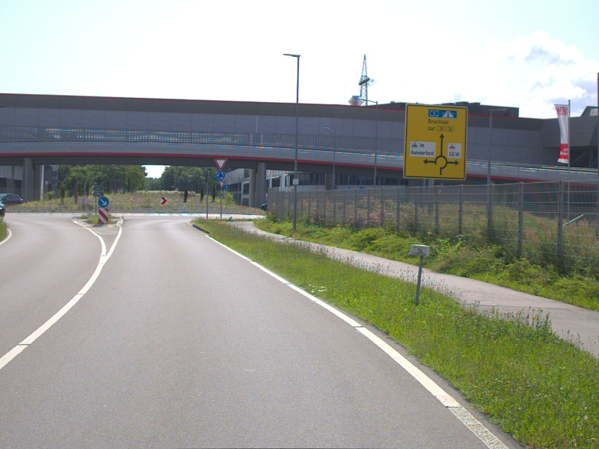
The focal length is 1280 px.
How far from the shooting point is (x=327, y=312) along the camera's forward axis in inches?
673

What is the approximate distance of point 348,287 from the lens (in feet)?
66.7

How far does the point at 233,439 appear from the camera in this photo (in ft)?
26.9

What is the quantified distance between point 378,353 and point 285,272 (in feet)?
44.0

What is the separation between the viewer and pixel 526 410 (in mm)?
8831

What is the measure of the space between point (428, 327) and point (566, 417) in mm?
5692

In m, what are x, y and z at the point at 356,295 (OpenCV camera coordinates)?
(0.84, 1.05, 19.00)

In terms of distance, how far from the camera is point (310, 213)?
63001 mm

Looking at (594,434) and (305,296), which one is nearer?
(594,434)

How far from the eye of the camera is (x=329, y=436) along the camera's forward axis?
8319 mm

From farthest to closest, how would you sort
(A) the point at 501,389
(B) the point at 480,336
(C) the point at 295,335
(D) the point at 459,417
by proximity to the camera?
1. (C) the point at 295,335
2. (B) the point at 480,336
3. (A) the point at 501,389
4. (D) the point at 459,417

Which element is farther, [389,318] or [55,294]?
[55,294]

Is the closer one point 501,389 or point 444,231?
point 501,389

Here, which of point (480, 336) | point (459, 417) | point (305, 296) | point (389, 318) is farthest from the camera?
point (305, 296)

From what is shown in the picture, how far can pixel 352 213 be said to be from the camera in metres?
50.5

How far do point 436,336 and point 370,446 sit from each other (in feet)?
19.7

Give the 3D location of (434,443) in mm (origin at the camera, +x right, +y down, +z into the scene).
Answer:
(854, 1372, 8126)

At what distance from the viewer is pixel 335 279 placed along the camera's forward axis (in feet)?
74.2

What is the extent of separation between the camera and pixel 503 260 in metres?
27.7

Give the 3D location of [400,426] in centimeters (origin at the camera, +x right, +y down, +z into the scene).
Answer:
(69, 136, 875)

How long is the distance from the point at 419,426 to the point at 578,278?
50.2ft

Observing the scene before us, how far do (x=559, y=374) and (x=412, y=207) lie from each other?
1132 inches

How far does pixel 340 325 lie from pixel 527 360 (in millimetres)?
3945
